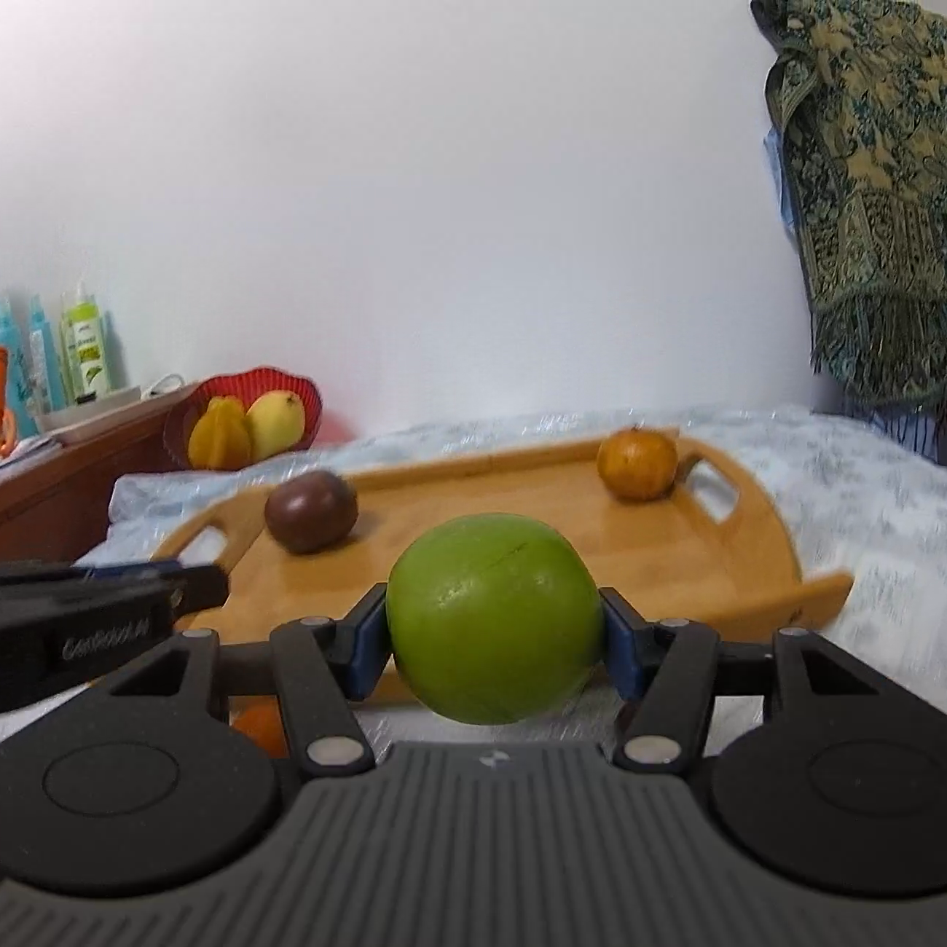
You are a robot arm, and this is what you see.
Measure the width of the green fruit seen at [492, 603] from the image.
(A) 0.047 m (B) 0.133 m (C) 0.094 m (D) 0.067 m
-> (A) 0.047 m
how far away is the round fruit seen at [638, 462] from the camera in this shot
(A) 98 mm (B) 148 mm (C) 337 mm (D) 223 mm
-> (C) 337 mm
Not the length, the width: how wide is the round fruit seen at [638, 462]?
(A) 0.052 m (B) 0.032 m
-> (A) 0.052 m
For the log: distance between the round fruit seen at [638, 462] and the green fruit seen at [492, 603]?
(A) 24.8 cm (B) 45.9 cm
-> (A) 24.8 cm
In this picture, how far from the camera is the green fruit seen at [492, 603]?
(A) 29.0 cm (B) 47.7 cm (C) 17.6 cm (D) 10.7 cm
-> (D) 10.7 cm
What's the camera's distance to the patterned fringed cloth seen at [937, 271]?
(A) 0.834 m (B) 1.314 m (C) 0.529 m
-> (C) 0.529 m
